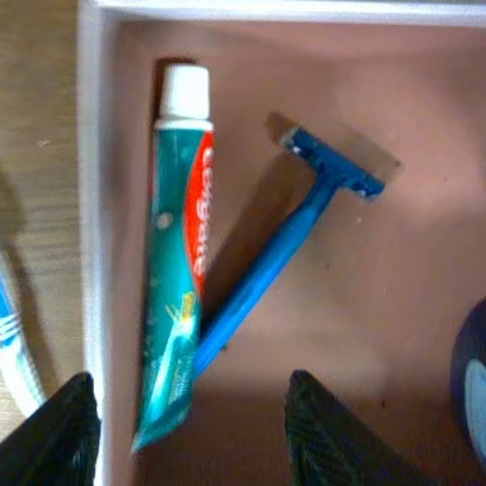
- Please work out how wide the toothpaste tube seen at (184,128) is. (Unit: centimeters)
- About 2cm.
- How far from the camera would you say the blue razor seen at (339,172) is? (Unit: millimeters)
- I'd estimate 181mm.
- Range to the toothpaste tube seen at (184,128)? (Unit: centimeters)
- I'd estimate 17cm.
